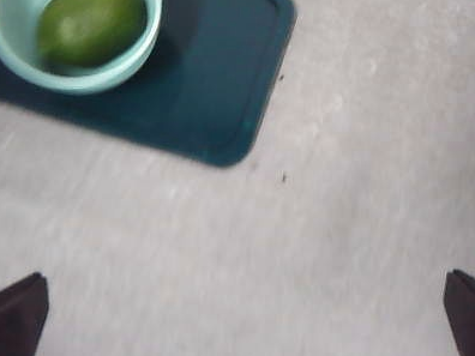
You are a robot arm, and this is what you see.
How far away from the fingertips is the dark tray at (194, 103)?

314 mm

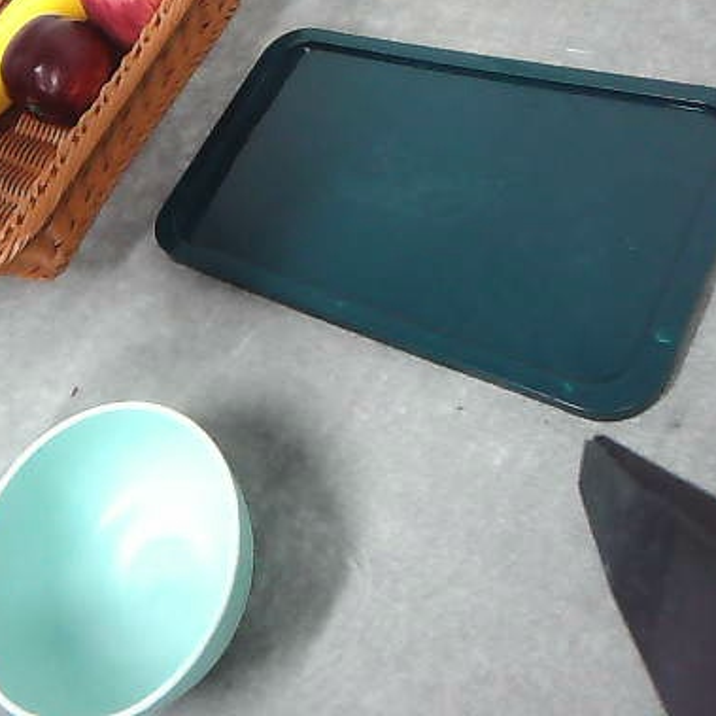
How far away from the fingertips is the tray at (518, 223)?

291 mm

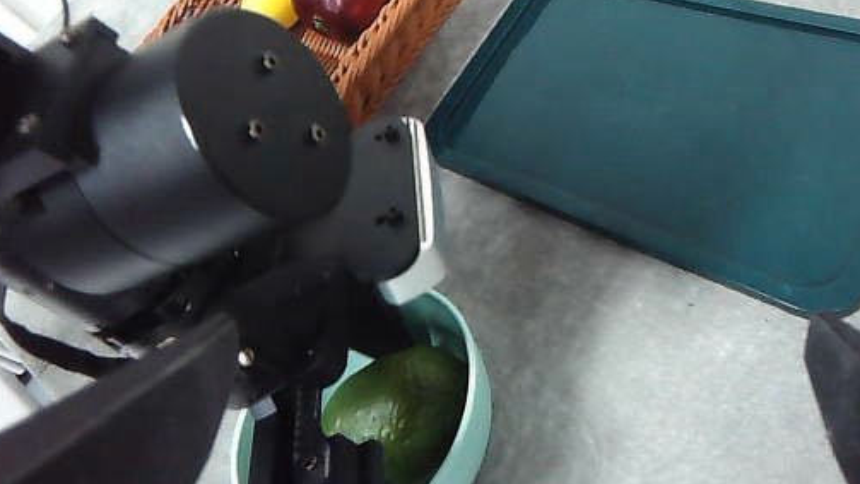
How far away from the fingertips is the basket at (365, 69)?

346 mm

